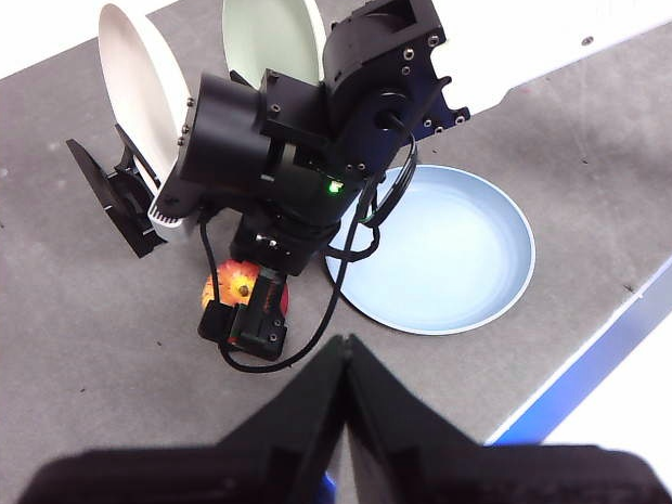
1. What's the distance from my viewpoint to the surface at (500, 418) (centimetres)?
About 39 centimetres.
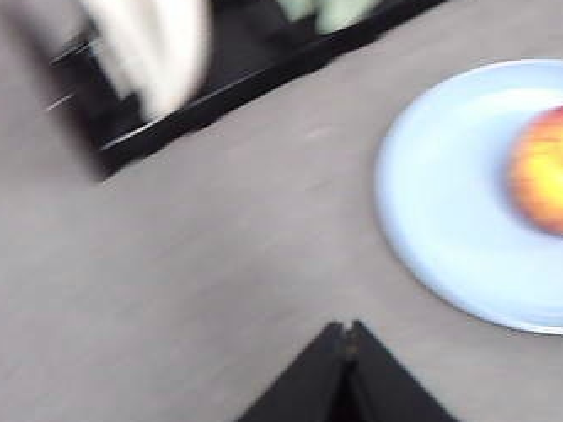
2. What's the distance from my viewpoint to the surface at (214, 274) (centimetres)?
About 48 centimetres.
